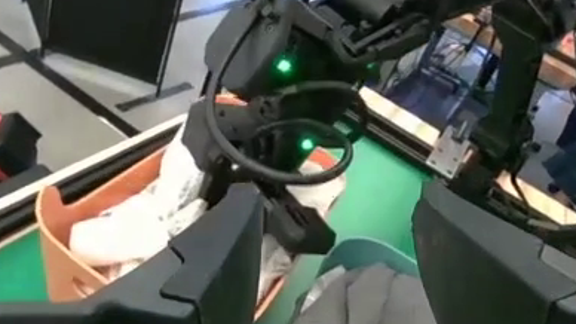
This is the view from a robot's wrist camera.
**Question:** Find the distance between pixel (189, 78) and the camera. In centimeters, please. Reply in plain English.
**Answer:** From the lens, pixel (189, 78) is about 249.3 centimeters away.

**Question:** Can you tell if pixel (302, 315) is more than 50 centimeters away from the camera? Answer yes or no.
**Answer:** no

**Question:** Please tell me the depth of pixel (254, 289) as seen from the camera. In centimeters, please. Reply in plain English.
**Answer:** Along the camera's viewing axis, pixel (254, 289) is 9.4 centimeters out.

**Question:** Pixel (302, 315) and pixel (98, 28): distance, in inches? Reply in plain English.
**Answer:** As the crow flies, pixel (302, 315) to pixel (98, 28) is 84.1 inches.

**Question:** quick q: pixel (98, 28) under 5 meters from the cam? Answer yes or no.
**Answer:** yes

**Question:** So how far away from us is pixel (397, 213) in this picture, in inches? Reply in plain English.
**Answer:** The range from the camera to pixel (397, 213) is 27.5 inches.

